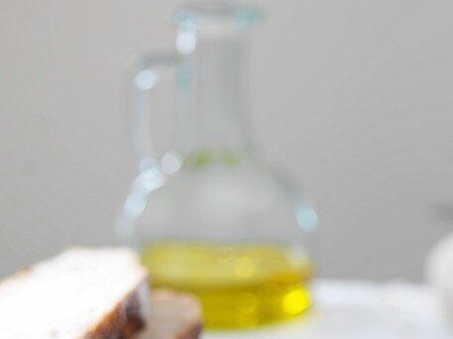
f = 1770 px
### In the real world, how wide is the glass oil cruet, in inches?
3.7in

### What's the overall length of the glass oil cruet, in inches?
7.5in

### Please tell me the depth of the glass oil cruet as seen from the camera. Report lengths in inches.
41.0in

